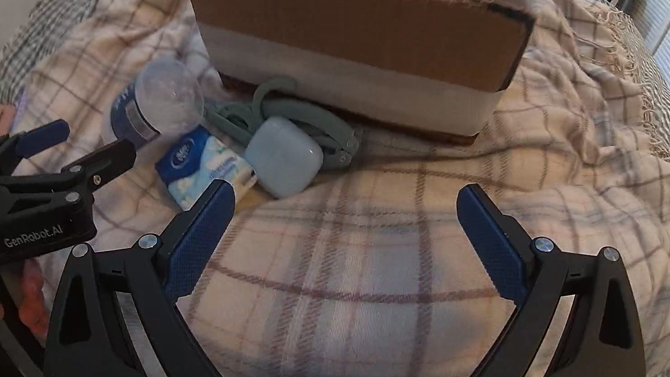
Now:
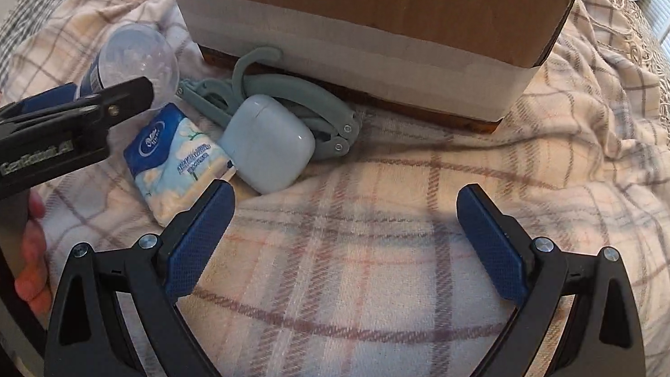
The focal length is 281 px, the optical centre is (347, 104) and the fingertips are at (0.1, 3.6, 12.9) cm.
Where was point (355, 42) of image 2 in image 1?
[354, 75]
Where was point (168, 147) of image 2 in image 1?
[199, 160]
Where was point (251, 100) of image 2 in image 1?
[270, 121]
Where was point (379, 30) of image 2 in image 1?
[372, 66]
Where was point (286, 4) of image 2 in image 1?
[298, 44]
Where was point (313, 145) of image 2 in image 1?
[322, 158]
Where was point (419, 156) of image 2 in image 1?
[409, 165]
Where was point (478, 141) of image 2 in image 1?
[458, 152]
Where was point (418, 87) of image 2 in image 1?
[406, 109]
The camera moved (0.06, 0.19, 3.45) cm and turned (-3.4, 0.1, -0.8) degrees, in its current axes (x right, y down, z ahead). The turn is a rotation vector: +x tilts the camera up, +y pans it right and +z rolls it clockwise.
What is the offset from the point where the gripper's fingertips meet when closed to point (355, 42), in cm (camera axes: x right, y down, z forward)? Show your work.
Same point in image 1: (354, 75)
Lens distortion: small
Without the rotation = (354, 75) rotated by (3.4, -0.1, 0.8) degrees = (354, 58)
Parallax in y = 58 - 42 = 16 px
Pixels from centre = 58 - 104 = -46 px
Depth = (focal length * move down - pixels from centre * move ahead) / parallax = (281 * 0.19 - (-46) * 3.45) / 16 = (53.39 - (-158.7)) / 16 = 212.09 / 16 = 13.3 cm
Right of the camera = (x - centre x) * depth / focal length = (355 - 347) * 13.3 / 281 = 0.4 cm
Down from the camera = (y - centre y) * depth / focal length = (42 - 104) * 13.3 / 281 = -2.9 cm
Offset = (right, down, depth) - fingertips = (0.4, -2.9, 13.3) - (0.1, 3.6, 12.9) = (0.3, -6.5, 0.4) cm
Would closing now pinch that exact spot? no
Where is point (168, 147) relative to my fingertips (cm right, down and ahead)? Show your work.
Same point in image 1: (199, 160)
Lens distortion: too large to triangulate
Estimated depth ≈ 13.1 cm
Right of the camera ≈ -9.9 cm
Down from the camera ≈ 2.4 cm
Offset = (right, down, depth) - fingertips = (-9.9, 2.4, 13.1) - (0.1, 3.6, 12.9) = (-10.0, -1.2, 0.2) cm
Would closing now pinch that exact spot? no
